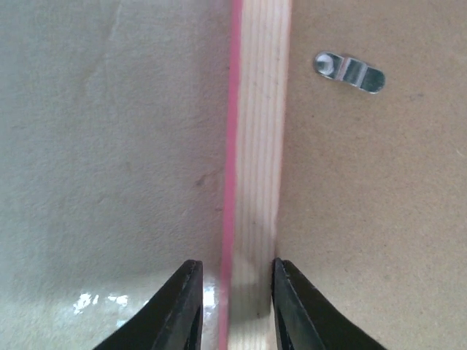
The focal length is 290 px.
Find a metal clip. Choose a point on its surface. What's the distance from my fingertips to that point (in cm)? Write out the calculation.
Where the fingertips would meet: at (238, 276), depth ≈ 9.5 cm
Metal clip: at (334, 67), depth ≈ 10.1 cm
Ahead = object depth - fingertip depth = 10.1 - 9.5 = 0.6 cm
Right of the fingertips ≈ 3.4 cm
Down from the fingertips ≈ -7.2 cm
Distance = sqrt(ahead^2 + right^2 + down^2) = sqrt(0.6^2 + 3.4^2 + (-7.2)^2) = 8.0 cm
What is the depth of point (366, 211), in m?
0.112
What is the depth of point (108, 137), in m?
0.094
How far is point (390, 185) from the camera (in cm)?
11.1
